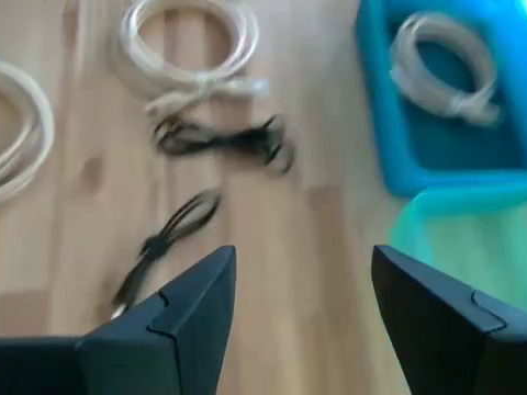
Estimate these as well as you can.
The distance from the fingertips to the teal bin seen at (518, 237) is 349 mm.
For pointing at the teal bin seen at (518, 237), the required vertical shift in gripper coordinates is down.
